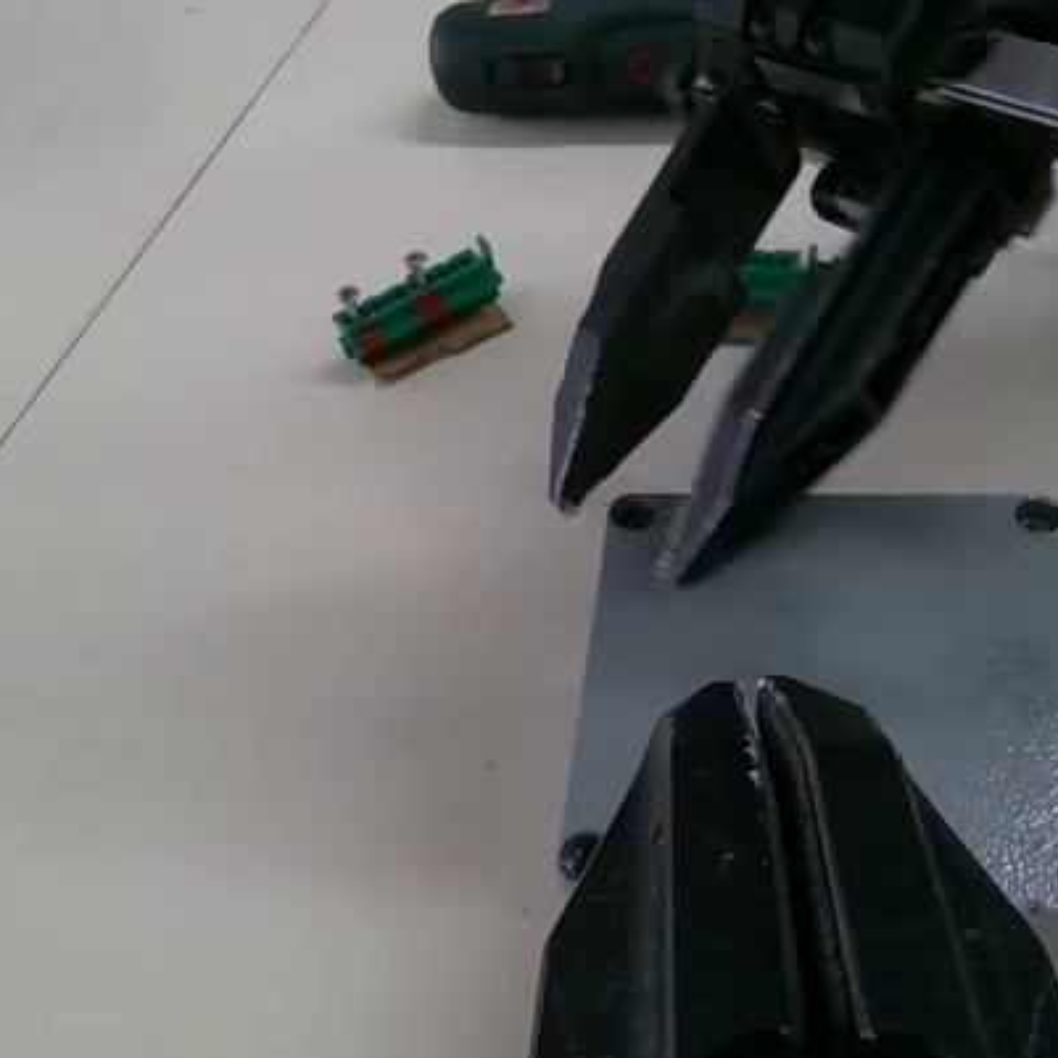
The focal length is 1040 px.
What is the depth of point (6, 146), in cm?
39.7
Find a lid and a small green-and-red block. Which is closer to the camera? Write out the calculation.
Lid: at (943, 663), depth: about 14.1 cm
Small green-and-red block: at (418, 296), depth: about 28.8 cm
Comparison: 14.1 < 28.8
Closer to the camera: lid
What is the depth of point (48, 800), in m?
0.232
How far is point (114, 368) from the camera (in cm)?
31.4
